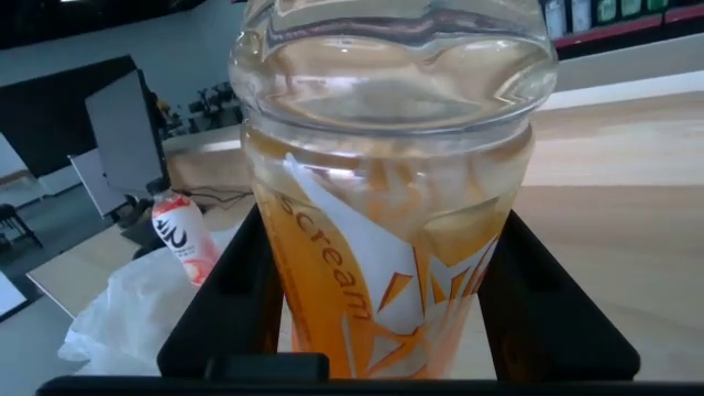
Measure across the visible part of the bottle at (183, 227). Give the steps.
True span ≈ 6.0 cm
Edge pixels: (164, 241), (201, 216)
Span in pixels = √((201 − 164)² + (241 − 216)²) = 45 px
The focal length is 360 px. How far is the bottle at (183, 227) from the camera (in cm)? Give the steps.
Depth = focal length × true span / span in pixels = 360 × 6.0 / 45 = 48.0 cm
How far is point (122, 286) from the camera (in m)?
0.534
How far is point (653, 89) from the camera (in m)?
0.367
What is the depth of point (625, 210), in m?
0.399
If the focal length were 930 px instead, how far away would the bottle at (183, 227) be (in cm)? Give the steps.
Depth = focal length × true span / span in pixels = 930 × 6.0 / 45 = 124.0 cm
